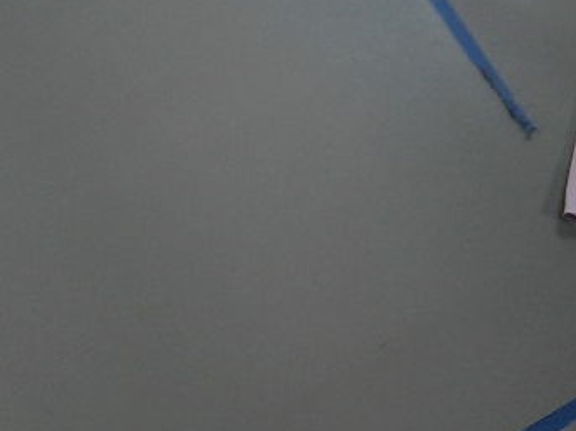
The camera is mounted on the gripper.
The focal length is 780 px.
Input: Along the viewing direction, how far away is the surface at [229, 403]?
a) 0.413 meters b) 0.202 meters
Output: a
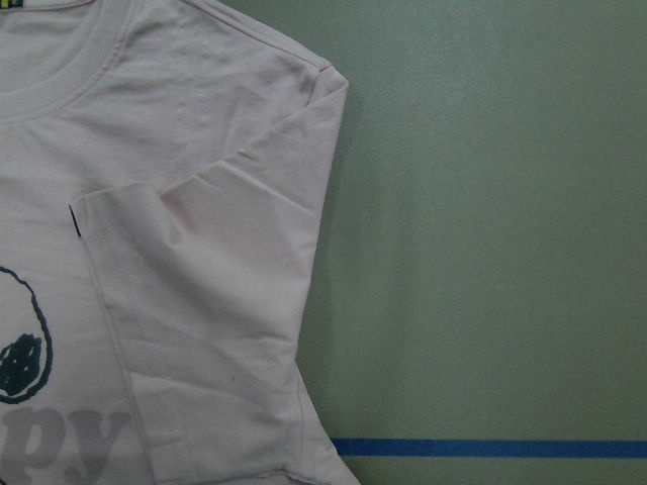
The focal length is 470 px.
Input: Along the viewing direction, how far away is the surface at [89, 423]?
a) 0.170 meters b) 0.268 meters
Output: b
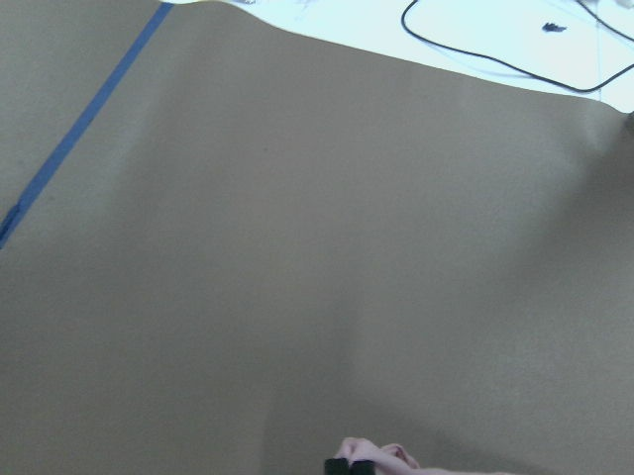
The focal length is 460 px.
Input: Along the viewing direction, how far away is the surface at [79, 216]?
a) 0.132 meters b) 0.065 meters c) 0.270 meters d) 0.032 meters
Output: c
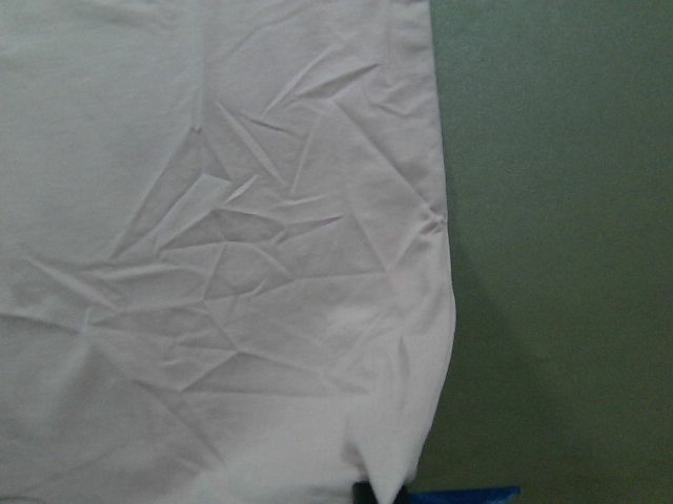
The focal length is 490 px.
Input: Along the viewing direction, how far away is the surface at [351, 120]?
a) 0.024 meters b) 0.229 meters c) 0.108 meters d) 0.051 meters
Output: b
